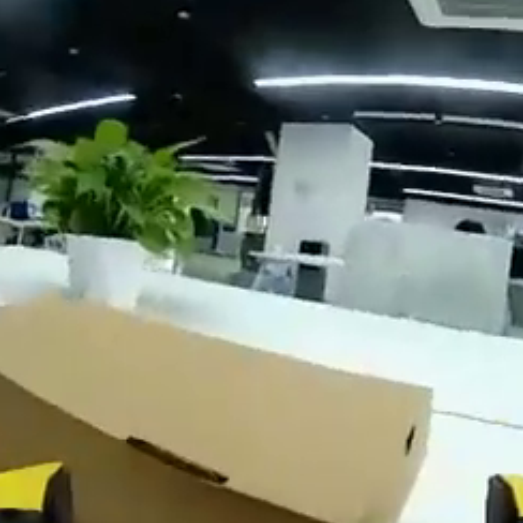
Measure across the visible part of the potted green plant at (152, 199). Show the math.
Real size ~ 26.7 cm
Edge pixels: (65, 233), (204, 180)
Size in pixels = sqrt((204 - 65)**2 + (233 - 180)**2) = 149 px
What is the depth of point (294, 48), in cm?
352.2
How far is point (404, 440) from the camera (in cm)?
16.0
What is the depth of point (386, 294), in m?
1.161
